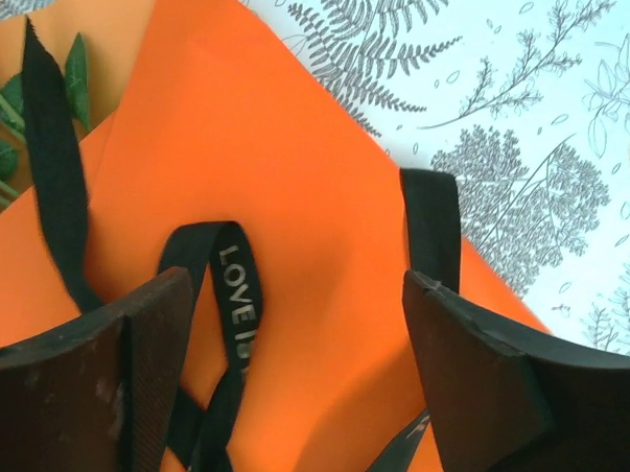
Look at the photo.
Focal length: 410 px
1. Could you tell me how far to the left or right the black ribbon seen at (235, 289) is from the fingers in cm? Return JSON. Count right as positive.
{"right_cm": -2.9}
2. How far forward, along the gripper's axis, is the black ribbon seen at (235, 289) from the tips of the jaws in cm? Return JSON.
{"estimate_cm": 2.3}
